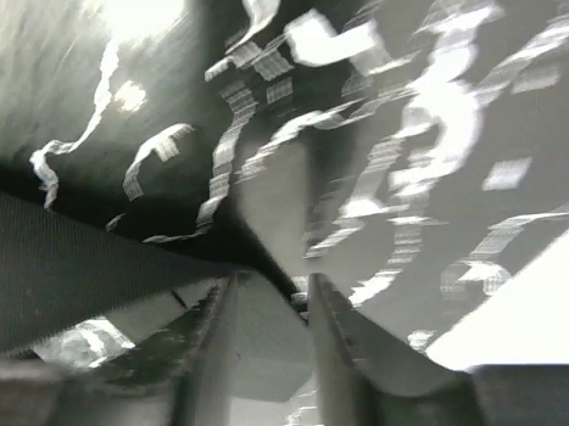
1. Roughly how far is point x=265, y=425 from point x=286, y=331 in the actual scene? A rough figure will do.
0.09 metres.
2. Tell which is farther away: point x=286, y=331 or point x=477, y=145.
Point x=286, y=331.
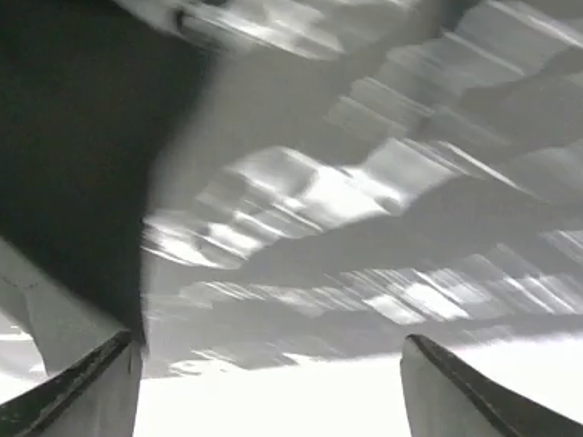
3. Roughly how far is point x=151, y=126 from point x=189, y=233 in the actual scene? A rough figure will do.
0.05 metres.
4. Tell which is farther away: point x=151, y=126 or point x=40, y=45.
Point x=151, y=126.
